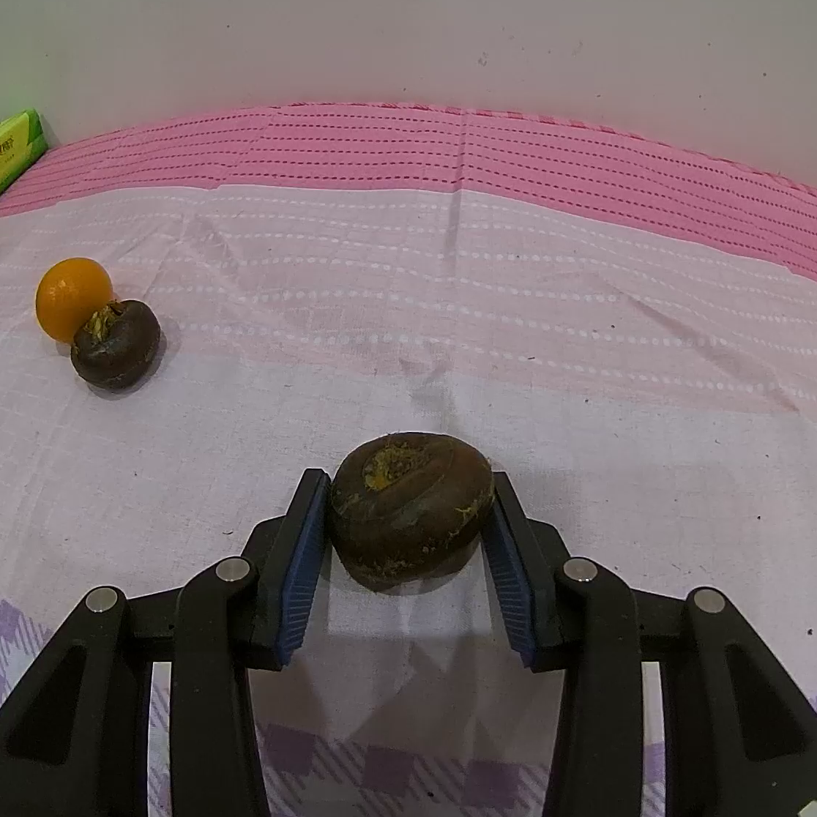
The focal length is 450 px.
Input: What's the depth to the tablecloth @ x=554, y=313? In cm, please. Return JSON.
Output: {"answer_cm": 17.3}
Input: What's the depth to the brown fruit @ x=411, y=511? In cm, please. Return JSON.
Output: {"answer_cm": 9.4}
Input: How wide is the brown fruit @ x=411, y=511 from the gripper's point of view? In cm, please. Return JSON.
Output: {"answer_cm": 3.6}
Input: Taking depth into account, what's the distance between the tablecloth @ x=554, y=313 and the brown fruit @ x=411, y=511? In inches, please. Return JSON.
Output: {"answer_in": 4.4}
